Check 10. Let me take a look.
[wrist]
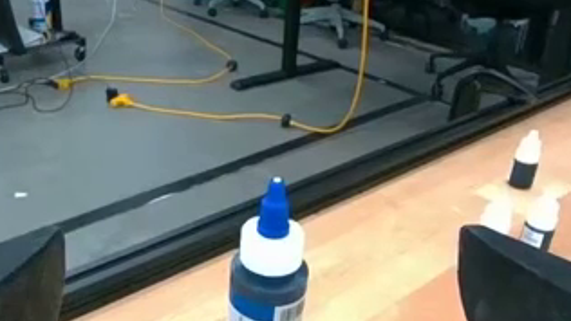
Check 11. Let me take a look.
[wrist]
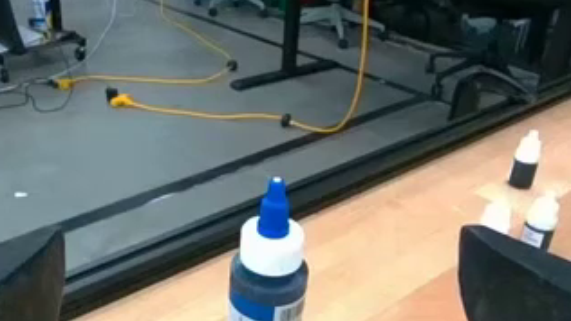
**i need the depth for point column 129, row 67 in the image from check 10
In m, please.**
3.06 m.

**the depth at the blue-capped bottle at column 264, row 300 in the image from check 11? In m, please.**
0.25 m.

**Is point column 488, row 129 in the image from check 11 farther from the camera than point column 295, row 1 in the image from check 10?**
No.

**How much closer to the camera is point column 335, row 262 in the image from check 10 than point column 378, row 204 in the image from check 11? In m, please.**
0.07 m.

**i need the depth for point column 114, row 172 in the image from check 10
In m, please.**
2.08 m.

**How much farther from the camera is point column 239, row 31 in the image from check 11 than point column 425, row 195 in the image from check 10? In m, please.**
3.31 m.

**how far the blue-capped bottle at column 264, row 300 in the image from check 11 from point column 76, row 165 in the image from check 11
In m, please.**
2.00 m.

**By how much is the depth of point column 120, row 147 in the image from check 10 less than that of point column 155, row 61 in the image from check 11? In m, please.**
0.89 m.

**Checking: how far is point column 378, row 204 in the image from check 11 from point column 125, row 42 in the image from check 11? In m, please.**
3.22 m.

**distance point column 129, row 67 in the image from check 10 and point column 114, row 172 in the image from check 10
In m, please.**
1.14 m.

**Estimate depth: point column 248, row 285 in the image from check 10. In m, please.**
0.25 m.

